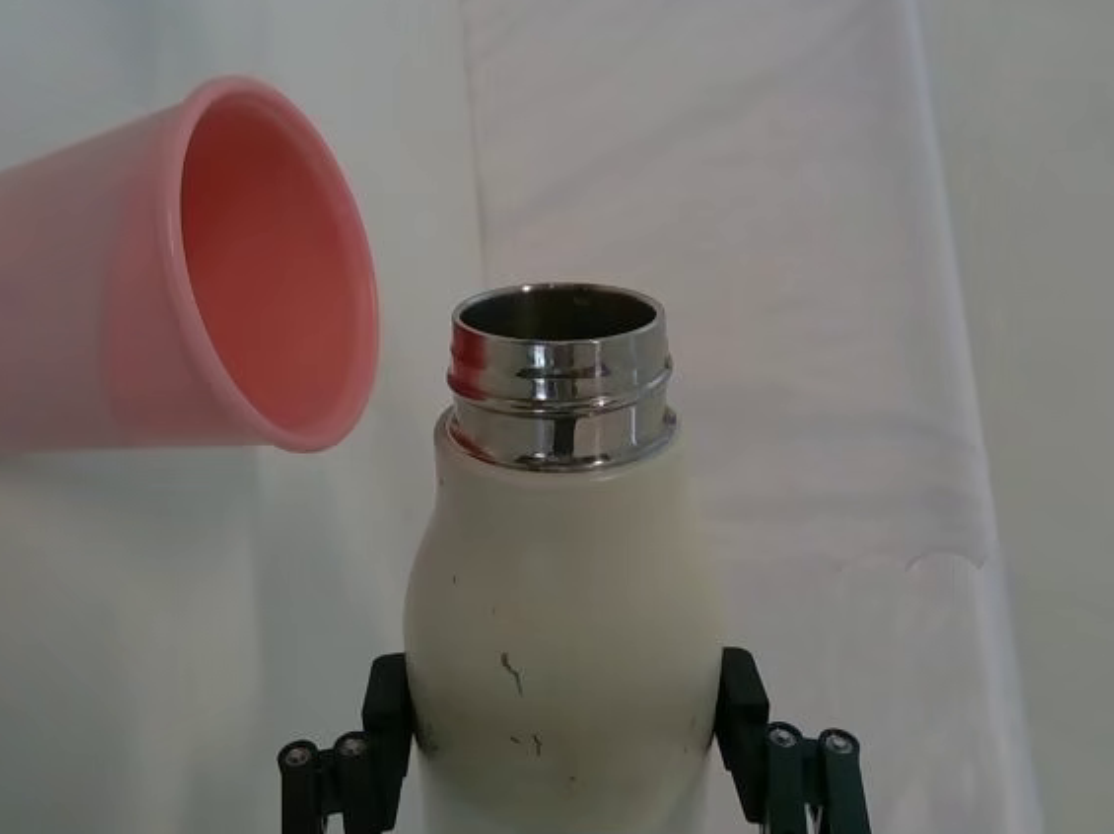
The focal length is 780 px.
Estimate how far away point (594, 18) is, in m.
0.528
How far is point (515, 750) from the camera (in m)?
0.143
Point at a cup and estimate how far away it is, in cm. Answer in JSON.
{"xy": [172, 286], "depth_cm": 11.1}
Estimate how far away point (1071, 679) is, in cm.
51.9
